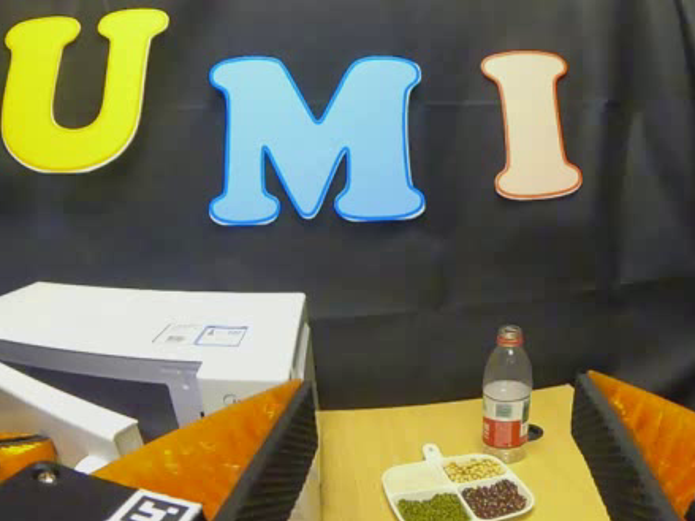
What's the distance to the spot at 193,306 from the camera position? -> 62 centimetres
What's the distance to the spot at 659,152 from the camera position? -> 82 centimetres
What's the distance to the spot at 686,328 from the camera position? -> 84 centimetres
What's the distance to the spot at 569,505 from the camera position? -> 48 centimetres
